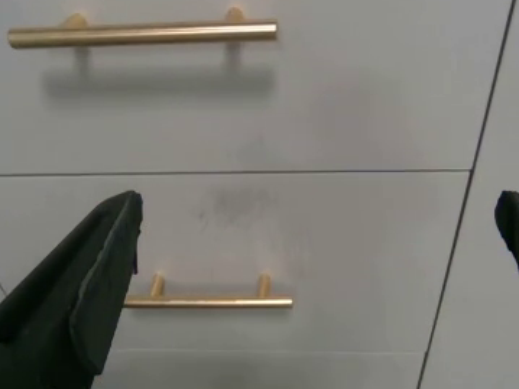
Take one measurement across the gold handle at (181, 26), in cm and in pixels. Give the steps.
True size ≈ 13.8 cm
Endpoints: (7, 32), (276, 23)
Apparent size = √((276 − 7)² + (32 − 23)²) = 269 px
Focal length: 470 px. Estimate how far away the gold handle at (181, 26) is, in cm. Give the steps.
Distance = focal length × true size ÷ apparent size = 470 × 13.8 ÷ 269 = 24.1 cm
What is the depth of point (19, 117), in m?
0.309
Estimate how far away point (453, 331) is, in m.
0.477
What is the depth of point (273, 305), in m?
0.415
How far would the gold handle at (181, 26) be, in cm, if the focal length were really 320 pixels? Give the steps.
Distance = focal length × true size ÷ apparent size = 320 × 13.8 ÷ 269 = 16.4 cm
